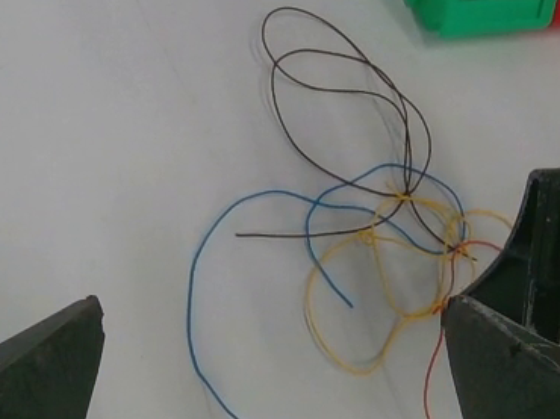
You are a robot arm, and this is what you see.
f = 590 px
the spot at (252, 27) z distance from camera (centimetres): 49.7
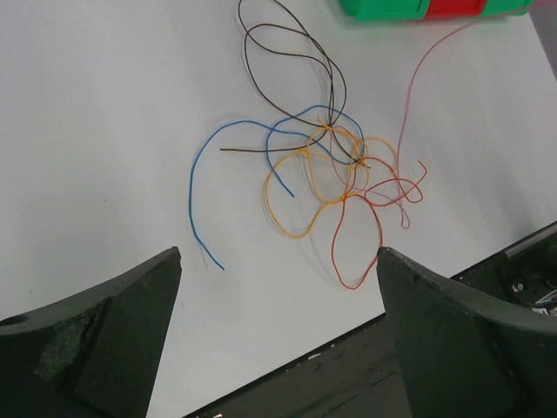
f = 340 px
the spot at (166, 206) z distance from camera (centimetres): 34.1
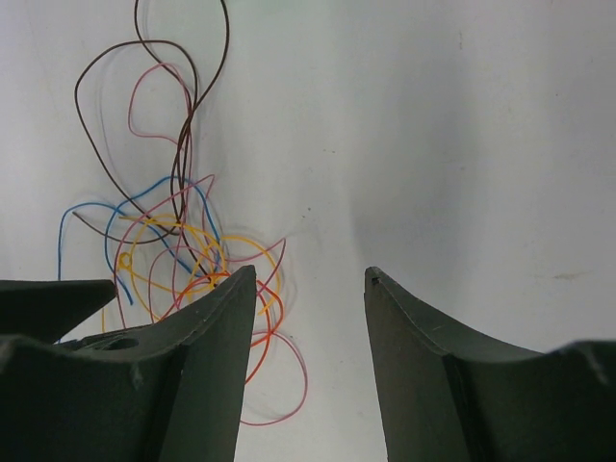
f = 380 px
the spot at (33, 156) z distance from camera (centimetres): 38.3
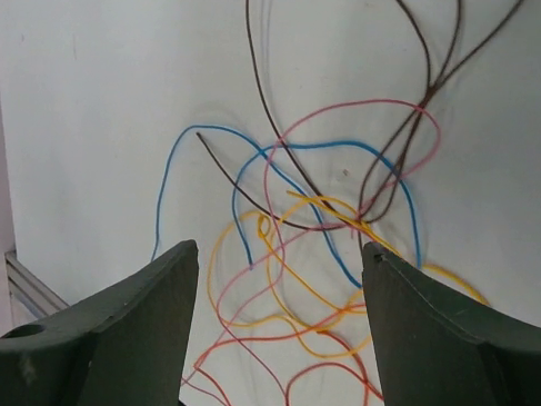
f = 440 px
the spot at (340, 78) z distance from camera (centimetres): 23.4
